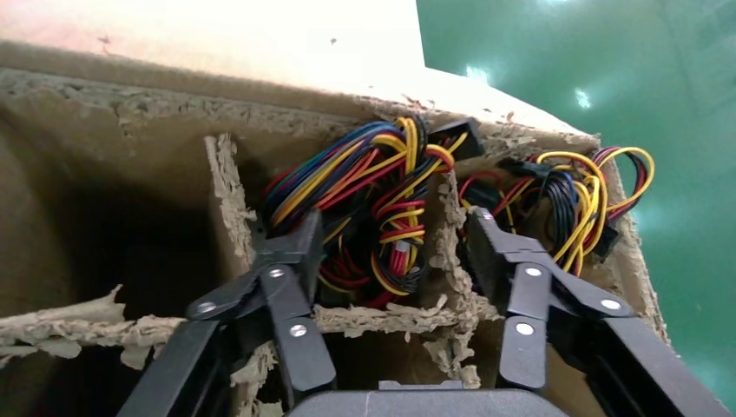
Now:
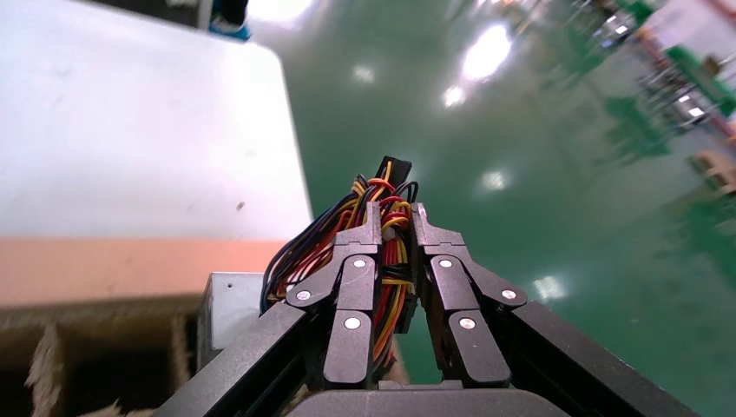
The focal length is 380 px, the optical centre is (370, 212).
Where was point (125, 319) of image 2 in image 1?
[173, 123]
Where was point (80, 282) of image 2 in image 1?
[73, 21]
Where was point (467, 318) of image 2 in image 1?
on the gripper
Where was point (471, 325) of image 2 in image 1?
on the gripper
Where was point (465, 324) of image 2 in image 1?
on the gripper
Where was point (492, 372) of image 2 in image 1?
on the gripper
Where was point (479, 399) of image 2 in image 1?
on the gripper
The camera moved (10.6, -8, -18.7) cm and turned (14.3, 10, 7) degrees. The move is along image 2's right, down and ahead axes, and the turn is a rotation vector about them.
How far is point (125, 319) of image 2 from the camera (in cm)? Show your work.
In image 1: (173, 123)
Lens distortion: small
Corrected for the turn = (173, 123) rotated by (-14.3, -10, -7) degrees = (80, 246)
Parallax in y = 246 - 319 = -73 px
Pixels from centre = 246 - 212 = 34 px
Depth = (focal length * move down - pixels from centre * move ahead) / parallax = (380 * (-8) - 34 * (-18.7)) / (-73) = (-3040 - (-635.8)) / (-73) = -2404.2 / (-73) = 32.9 cm
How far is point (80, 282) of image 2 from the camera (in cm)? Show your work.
In image 1: (73, 21)
Lens distortion: small
Corrected for the turn = (73, 21) rotated by (-14.3, -10, -7) degrees = (-37, 150)
Parallax in y = 150 - 282 = -132 px
Pixels from centre = 150 - 212 = -62 px
Depth = (focal length * move down - pixels from centre * move ahead) / parallax = (380 * (-8) - (-62) * (-18.7)) / (-132) = (-3040 - 1159.4) / (-132) = -4199.4 / (-132) = 31.8 cm
